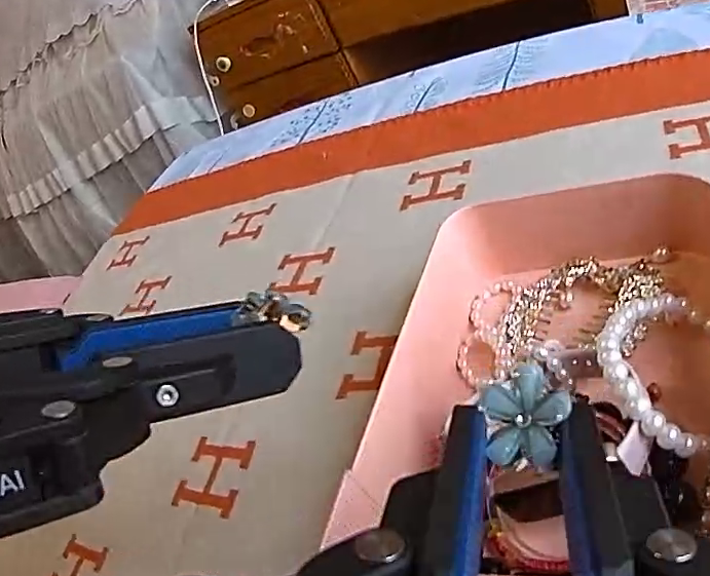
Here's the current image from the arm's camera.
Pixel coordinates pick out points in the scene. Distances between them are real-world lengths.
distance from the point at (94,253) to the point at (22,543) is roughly 1.598 metres
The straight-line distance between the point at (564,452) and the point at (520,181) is 0.287 metres.
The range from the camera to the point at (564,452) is 0.102 metres.
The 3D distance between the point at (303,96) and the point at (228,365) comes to 1.240 metres.
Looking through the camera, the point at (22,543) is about 0.358 metres away.
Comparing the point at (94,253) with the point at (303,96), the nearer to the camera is the point at (303,96).
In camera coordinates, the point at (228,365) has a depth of 0.150 metres.
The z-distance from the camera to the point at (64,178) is 1.662 metres.
